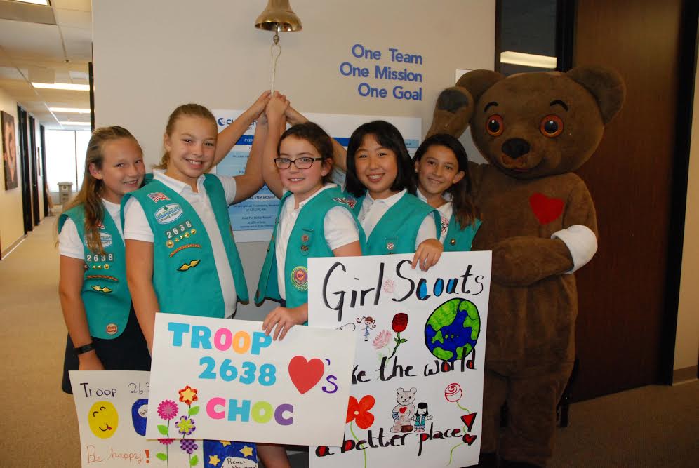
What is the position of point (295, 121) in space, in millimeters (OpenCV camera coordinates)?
(-221, -465, 2059)

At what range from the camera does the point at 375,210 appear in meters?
1.80

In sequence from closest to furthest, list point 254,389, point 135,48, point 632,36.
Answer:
point 254,389, point 135,48, point 632,36

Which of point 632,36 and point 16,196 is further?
point 16,196

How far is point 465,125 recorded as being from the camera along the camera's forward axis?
85.8 inches

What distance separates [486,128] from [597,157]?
3.49 feet

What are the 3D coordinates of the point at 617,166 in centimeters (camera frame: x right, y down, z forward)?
(155, -39, 289)

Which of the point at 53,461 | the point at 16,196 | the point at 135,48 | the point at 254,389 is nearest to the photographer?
the point at 254,389

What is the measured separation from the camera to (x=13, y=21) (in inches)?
180

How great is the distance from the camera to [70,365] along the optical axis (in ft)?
5.65

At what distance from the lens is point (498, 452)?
230 cm

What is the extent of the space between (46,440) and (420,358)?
2.15m

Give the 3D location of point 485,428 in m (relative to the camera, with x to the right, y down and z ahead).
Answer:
(0.59, 0.85, 2.17)

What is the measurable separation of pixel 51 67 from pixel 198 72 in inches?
232

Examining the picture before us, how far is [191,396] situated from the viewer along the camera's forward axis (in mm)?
1463

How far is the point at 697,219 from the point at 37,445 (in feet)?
13.1

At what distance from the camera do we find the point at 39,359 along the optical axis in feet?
12.0

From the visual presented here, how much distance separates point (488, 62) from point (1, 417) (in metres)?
3.30

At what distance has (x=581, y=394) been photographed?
3021mm

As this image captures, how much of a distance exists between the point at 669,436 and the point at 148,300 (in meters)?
2.68

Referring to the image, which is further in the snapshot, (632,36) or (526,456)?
(632,36)

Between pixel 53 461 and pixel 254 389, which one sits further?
pixel 53 461

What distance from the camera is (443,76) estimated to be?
2477mm
